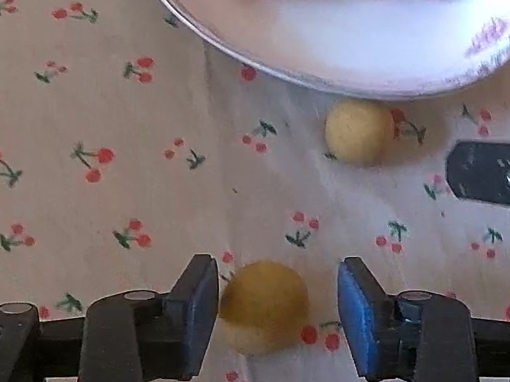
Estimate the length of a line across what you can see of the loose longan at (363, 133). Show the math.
Real span ≈ 2.6 cm
Edge pixels: (324, 130), (394, 136)
Span in pixels = sqrt((394 - 324)^2 + (136 - 130)^2) = 70 px
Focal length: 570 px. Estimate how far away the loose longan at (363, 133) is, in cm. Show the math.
Distance = focal length * real span / span in pixels = 570 * 2.6 / 70 = 21.2 cm
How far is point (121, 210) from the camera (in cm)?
19.5
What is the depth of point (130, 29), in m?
0.23
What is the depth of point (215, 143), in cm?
21.5
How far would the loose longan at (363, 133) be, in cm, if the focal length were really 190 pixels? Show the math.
Distance = focal length * real span / span in pixels = 190 * 2.6 / 70 = 7.1 cm
